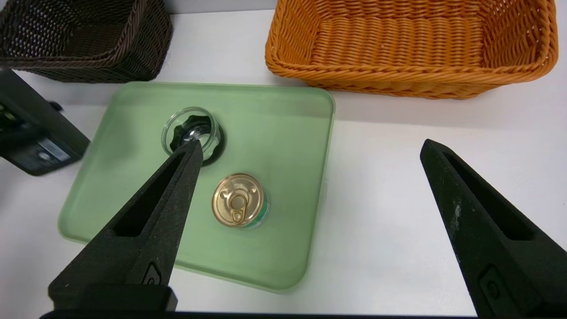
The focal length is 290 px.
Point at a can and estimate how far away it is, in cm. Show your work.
Location: (241, 200)
Edge pixels: (240, 173), (240, 227)
Span in the image = 227 − 173 = 54 px
Actual span ≈ 6.5 cm
Depth = focal length × actual span / span in the image = 290 × 6.5 / 54 = 34.9 cm
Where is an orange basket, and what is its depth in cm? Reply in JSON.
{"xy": [434, 49], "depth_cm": 39.0}
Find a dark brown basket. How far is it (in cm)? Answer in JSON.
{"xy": [93, 41], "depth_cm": 56.0}
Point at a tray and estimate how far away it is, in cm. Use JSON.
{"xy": [274, 118], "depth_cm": 41.3}
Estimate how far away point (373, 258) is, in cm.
31.9
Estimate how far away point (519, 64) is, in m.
0.295
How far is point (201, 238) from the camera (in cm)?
37.1
